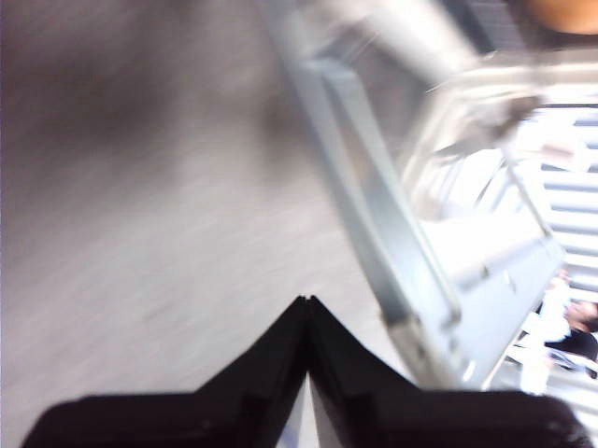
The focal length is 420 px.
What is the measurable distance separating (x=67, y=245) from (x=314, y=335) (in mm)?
104

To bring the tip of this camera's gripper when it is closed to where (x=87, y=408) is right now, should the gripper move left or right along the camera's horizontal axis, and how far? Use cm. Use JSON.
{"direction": "left", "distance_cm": 2.9}

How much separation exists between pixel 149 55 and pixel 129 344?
12.0 centimetres

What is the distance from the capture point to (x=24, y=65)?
0.441 feet

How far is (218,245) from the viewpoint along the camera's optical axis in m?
0.216

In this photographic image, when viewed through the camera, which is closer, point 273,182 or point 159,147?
point 159,147

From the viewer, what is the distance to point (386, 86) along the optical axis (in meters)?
0.296

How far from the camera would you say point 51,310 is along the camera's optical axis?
0.154m

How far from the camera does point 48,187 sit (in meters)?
0.146

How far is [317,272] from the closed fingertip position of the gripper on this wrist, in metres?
0.175

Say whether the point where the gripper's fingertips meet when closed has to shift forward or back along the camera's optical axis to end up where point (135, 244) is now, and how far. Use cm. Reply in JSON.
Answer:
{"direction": "forward", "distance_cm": 5.4}

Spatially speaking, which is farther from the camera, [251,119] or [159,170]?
[251,119]

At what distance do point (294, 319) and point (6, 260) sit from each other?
0.100 meters

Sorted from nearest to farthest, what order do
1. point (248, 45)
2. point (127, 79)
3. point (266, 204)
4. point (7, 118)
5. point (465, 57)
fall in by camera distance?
point (7, 118)
point (127, 79)
point (248, 45)
point (266, 204)
point (465, 57)

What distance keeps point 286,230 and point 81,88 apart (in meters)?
0.139

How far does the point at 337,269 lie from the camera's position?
32.2 centimetres

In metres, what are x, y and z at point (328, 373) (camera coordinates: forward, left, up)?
(0.086, -0.005, -0.030)

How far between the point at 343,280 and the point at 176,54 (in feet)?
0.683

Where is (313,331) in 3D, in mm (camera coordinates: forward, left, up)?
(106, -2, -27)

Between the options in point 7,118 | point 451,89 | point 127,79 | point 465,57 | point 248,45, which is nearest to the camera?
point 7,118

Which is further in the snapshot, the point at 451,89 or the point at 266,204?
the point at 451,89

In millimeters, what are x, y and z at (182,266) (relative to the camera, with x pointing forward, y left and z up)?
(199, 58, -20)

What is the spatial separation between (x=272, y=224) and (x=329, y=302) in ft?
0.321

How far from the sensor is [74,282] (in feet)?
0.522

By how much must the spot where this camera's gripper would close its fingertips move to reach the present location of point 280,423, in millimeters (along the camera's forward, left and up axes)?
(-40, 6, -9)

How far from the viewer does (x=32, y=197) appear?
0.143 m

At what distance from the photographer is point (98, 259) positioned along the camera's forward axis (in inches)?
6.50
